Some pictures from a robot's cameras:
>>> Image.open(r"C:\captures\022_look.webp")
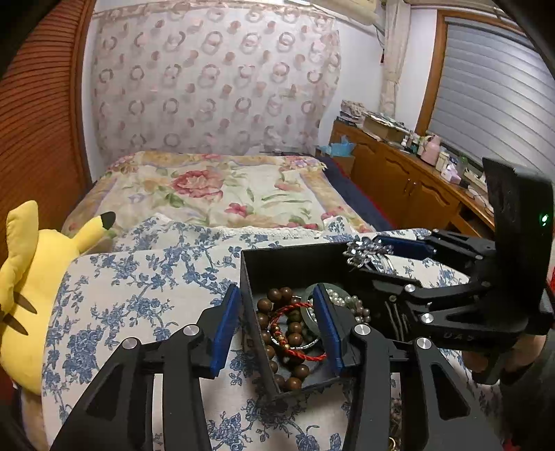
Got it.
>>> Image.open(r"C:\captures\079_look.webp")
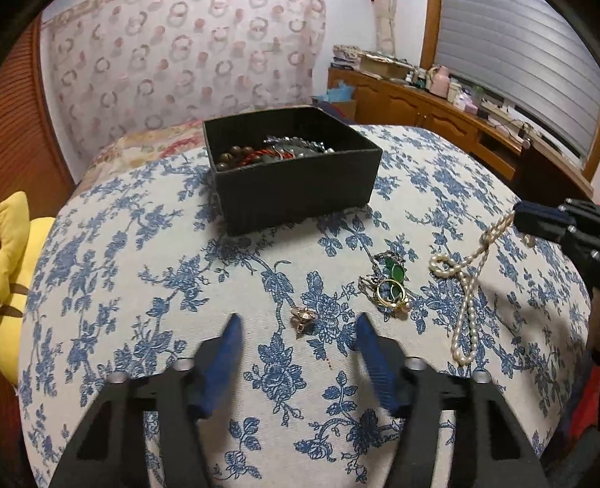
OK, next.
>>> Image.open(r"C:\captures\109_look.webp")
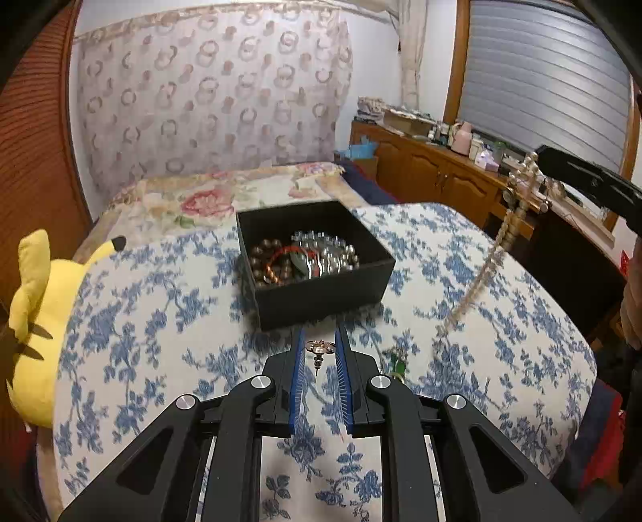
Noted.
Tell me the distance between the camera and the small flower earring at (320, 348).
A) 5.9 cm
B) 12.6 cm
B
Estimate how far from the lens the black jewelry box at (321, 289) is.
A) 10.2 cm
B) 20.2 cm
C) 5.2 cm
B
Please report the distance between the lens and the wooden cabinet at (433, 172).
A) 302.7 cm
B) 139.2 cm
B
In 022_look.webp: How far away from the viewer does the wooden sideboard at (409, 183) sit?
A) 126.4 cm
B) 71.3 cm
A
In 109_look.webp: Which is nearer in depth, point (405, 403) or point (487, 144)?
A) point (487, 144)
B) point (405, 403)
B
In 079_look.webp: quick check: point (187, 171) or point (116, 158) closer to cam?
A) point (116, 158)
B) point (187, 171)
B
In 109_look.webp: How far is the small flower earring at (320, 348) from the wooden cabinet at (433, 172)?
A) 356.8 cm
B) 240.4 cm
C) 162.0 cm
C
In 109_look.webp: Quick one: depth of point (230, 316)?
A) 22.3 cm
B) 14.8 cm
A
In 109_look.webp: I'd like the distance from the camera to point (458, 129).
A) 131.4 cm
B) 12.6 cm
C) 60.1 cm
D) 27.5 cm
A
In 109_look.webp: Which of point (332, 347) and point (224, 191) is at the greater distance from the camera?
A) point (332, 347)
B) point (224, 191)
B
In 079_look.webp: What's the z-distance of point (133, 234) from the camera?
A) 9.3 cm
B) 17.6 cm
B
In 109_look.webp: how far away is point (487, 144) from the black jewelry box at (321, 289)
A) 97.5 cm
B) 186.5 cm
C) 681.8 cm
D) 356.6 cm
B
